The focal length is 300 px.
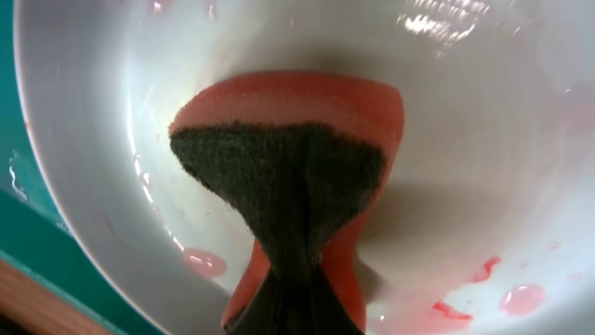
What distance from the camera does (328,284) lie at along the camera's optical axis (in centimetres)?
7.7

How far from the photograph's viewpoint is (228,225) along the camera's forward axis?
0.11 m

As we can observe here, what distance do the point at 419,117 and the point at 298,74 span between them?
0.115 feet

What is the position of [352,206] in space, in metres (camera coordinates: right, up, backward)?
(0.013, -0.009, -0.070)

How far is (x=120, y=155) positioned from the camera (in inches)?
4.08

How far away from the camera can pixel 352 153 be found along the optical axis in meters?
0.07

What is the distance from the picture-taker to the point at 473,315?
0.371 ft

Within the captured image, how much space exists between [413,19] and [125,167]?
0.333 feet

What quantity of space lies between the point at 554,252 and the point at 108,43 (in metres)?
0.15

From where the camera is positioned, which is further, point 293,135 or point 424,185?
point 424,185

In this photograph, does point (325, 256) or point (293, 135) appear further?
point (325, 256)

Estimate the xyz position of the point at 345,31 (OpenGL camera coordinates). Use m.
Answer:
(0.013, 0.034, -0.076)

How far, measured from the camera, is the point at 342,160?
0.07 meters

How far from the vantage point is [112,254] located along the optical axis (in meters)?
0.12

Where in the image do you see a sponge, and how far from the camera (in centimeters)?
(289, 103), 7.2 centimeters

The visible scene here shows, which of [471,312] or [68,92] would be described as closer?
[68,92]

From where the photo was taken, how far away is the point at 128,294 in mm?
120

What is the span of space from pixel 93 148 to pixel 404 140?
3.91 inches
